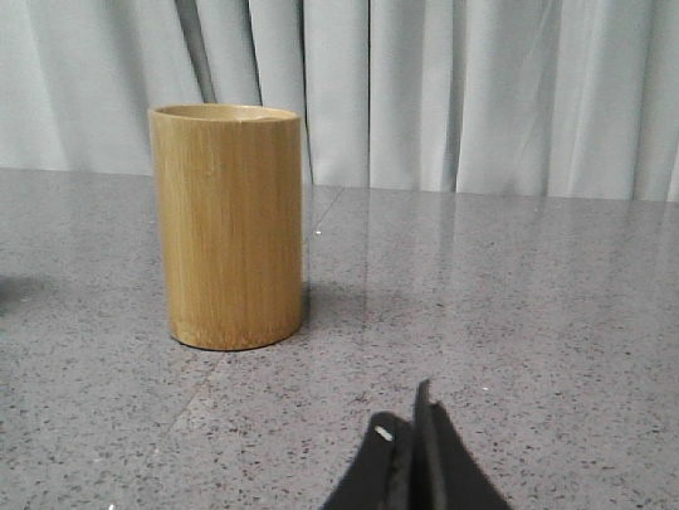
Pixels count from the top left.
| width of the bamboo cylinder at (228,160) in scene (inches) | 3.0 |
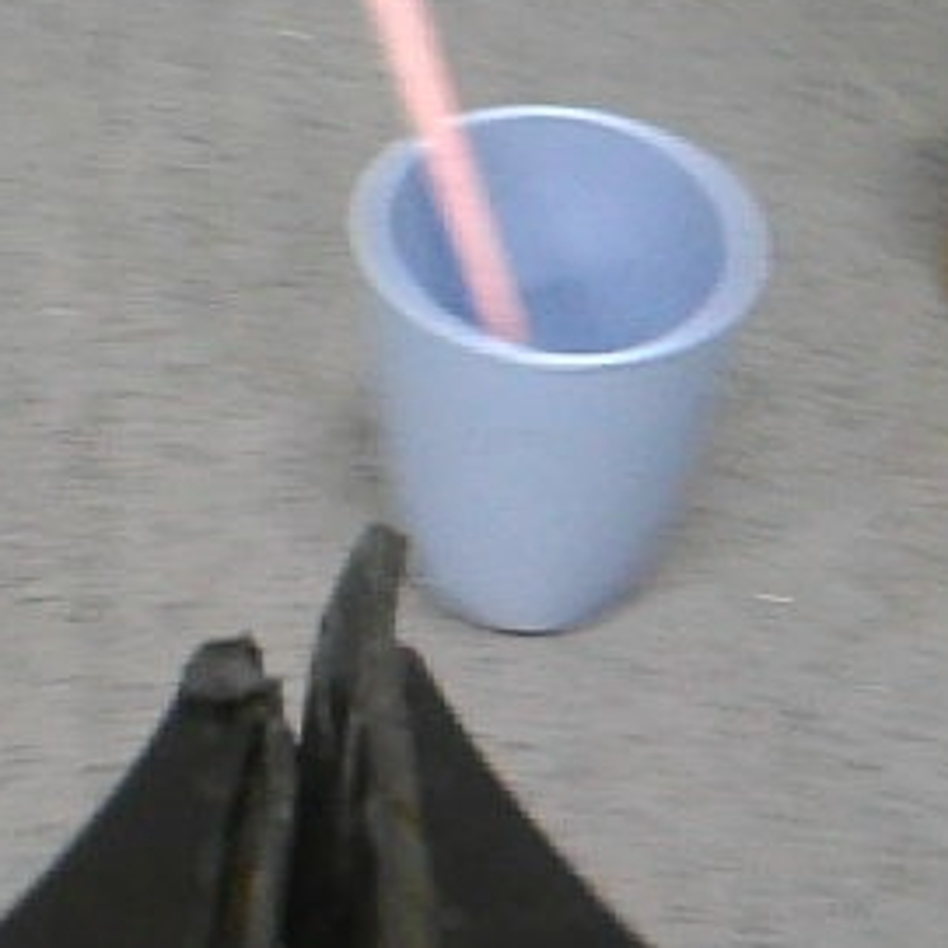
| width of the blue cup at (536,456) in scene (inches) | 2.9 |
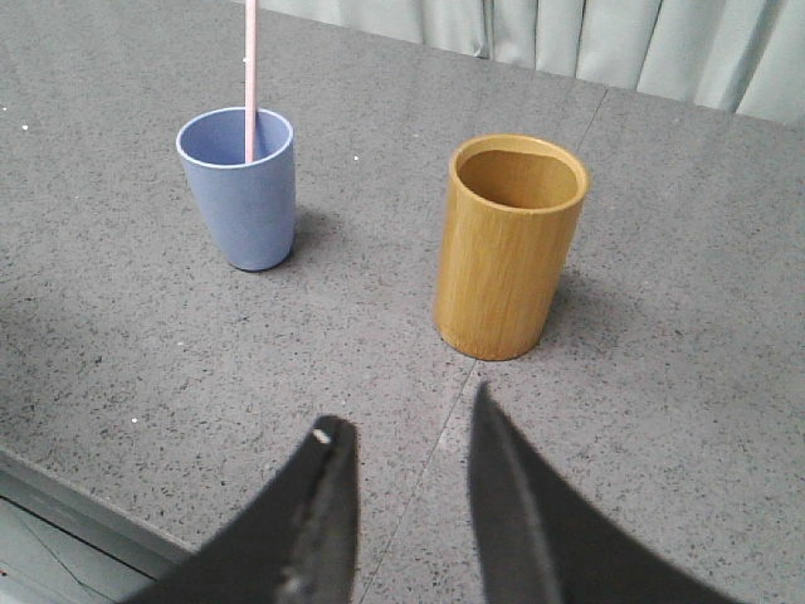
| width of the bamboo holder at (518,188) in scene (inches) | 3.0 |
